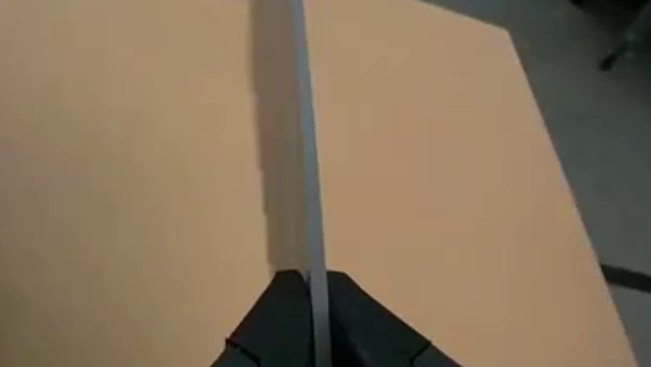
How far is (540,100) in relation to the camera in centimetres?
234.2

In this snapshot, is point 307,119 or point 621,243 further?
point 621,243

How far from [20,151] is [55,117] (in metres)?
0.050

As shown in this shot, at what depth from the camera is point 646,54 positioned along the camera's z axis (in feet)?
9.858

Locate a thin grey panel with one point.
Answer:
(291, 110)

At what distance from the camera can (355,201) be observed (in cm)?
55.6

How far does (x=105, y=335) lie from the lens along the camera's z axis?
0.376 meters

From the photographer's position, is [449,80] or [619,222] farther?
[619,222]

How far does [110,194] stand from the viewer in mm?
450

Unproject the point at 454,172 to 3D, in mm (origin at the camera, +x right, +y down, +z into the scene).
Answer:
(136, -11, 642)

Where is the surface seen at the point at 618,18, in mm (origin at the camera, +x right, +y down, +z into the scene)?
(1472, -837, 3153)

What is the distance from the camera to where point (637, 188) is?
2201 mm

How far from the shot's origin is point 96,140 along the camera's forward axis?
0.477 meters

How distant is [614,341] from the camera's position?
22.45 inches

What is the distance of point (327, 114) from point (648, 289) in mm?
1629

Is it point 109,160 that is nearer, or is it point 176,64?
point 109,160

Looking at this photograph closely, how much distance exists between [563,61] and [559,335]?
2.327m

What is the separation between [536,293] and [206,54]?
0.408 metres
